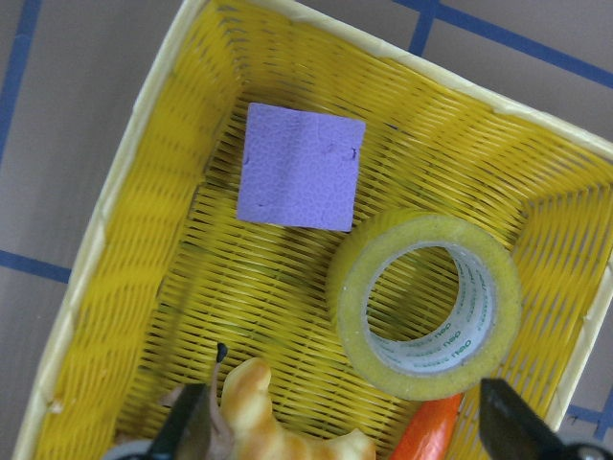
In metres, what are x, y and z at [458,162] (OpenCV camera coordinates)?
(0.103, -0.046, 0.305)

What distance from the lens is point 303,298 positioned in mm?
308

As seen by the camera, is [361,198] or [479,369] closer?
[479,369]

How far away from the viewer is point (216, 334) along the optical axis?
30.2 cm

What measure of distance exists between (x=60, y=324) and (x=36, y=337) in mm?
92

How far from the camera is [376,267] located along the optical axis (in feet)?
0.840

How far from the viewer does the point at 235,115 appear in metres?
0.284

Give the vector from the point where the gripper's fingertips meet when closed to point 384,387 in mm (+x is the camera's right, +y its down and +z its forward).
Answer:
(33, 36, 104)

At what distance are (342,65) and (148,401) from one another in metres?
0.249

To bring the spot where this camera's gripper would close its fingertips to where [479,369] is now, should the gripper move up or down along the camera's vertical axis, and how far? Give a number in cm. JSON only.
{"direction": "down", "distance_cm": 2.8}

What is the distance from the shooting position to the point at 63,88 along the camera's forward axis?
0.276 meters

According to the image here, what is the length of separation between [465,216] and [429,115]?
0.260 ft

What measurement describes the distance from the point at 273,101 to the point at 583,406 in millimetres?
328

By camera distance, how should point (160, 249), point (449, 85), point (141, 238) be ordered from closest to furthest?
point (449, 85) < point (141, 238) < point (160, 249)

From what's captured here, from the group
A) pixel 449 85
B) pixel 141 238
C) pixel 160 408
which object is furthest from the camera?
pixel 160 408

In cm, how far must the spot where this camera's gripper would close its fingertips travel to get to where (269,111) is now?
13.9

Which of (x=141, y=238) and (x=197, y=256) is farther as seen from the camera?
(x=197, y=256)

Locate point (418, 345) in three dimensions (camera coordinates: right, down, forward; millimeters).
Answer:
(76, 80, 308)

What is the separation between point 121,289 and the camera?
0.255m

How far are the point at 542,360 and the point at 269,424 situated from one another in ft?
0.578

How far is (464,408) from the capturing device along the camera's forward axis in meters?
0.313

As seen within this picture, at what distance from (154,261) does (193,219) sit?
3.6cm

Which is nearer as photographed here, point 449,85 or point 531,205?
point 449,85

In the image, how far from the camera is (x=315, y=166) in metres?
0.234

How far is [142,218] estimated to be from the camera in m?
0.250

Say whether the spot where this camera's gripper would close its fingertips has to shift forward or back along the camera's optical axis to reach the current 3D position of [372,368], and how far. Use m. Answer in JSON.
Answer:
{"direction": "forward", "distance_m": 0.103}

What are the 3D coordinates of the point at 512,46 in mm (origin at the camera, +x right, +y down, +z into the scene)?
(139, -125, 302)
